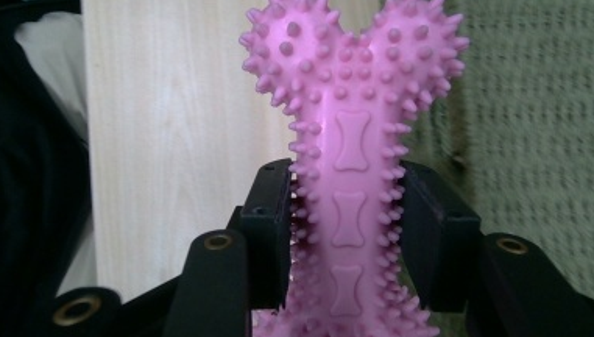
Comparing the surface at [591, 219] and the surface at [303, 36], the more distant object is the surface at [591, 219].
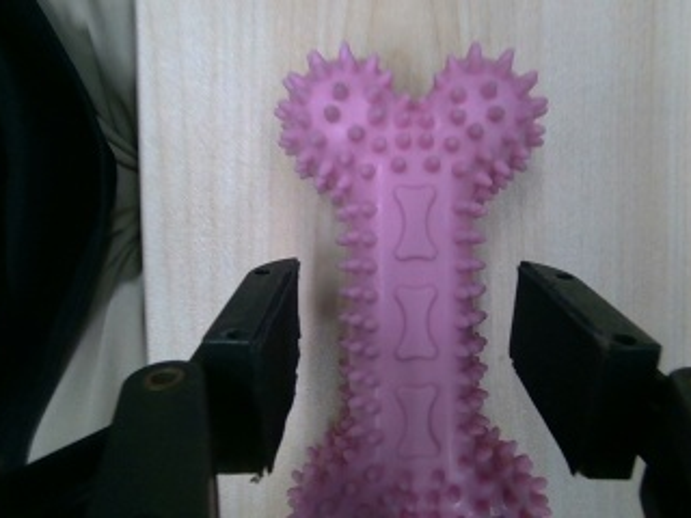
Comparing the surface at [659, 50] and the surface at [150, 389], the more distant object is the surface at [659, 50].
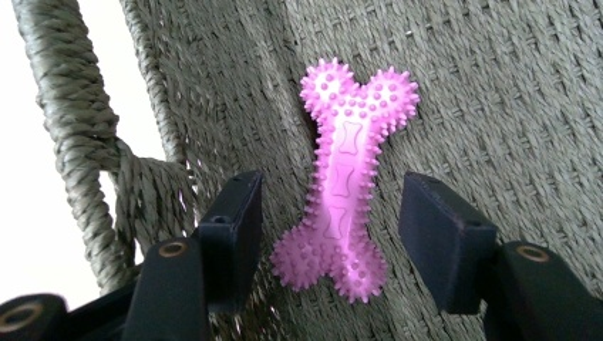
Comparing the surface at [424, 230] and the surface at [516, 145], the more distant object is the surface at [516, 145].
